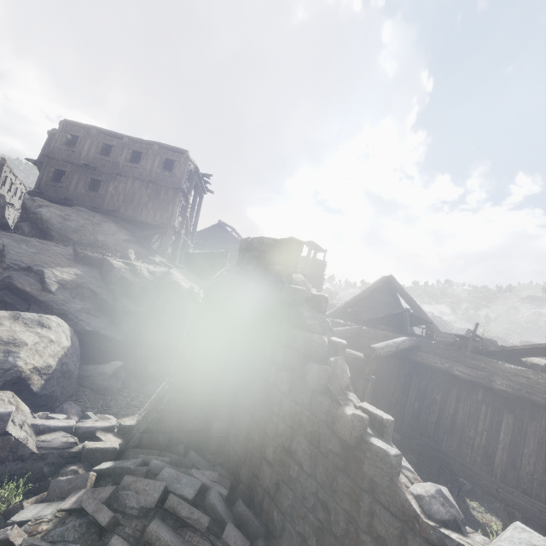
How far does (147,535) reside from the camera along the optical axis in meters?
3.56

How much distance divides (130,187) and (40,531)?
64.5ft

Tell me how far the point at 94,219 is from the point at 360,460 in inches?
783

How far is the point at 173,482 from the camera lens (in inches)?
179

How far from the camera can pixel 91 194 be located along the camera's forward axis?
1892 cm

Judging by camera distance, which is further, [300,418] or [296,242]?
[296,242]

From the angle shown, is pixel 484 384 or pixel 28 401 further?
pixel 484 384

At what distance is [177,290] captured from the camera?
38.7 ft

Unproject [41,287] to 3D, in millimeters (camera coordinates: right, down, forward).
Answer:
(-8948, 577, 10547)

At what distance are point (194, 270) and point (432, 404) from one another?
1233 cm

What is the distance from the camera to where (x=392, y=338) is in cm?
1003

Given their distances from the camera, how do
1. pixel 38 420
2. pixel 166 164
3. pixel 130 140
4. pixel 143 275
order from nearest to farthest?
pixel 38 420, pixel 143 275, pixel 130 140, pixel 166 164

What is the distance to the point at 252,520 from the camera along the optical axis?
4.58 meters

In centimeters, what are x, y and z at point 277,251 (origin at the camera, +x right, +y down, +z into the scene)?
(12, -55, 692)

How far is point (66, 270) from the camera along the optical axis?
11891 mm

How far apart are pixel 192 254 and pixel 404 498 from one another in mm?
13911

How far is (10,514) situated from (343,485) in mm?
4868

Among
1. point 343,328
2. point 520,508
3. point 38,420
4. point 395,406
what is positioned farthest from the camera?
point 343,328

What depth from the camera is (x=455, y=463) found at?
7586 millimetres

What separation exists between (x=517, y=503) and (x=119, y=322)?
1376 centimetres

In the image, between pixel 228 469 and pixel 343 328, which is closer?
pixel 228 469

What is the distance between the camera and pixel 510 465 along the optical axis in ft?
22.3

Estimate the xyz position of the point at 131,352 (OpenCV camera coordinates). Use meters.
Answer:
(-6.27, 3.54, 12.12)
